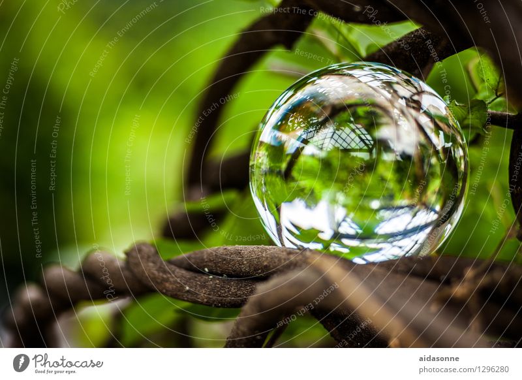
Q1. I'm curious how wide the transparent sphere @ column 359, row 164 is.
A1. 8.0 centimeters or so.

